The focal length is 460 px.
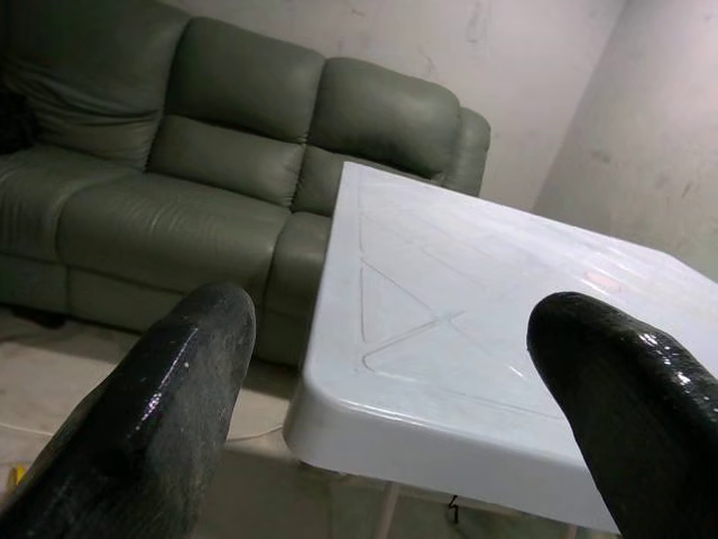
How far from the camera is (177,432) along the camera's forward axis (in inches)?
2.53

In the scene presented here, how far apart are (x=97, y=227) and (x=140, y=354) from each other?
3.833ft

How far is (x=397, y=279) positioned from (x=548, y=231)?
0.533 metres

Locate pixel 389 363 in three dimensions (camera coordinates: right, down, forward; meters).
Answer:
(0.017, 0.060, 0.290)

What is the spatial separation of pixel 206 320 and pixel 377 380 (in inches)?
7.94

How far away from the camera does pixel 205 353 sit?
0.243 ft

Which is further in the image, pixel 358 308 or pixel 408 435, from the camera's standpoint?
pixel 358 308

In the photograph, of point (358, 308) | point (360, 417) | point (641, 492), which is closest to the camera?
point (641, 492)

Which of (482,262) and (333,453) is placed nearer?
(333,453)

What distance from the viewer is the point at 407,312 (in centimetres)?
36.6

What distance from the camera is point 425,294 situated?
0.413 m

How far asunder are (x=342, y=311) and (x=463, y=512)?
1013 mm

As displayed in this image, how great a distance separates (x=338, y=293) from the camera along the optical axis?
1.188ft

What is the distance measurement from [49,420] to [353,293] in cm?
95.4

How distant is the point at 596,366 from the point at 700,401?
0.019 m

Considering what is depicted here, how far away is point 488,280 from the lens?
1.664 feet

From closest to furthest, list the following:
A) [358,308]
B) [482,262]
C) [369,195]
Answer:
[358,308]
[482,262]
[369,195]

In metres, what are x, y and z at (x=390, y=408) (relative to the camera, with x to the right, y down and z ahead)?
(0.015, 0.077, 0.250)

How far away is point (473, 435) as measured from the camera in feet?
0.815

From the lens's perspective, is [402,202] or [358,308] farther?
[402,202]

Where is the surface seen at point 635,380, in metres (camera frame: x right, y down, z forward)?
(0.042, 0.017, 0.070)

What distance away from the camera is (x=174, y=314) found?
80 millimetres

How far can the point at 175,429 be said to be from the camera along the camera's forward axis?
0.064m
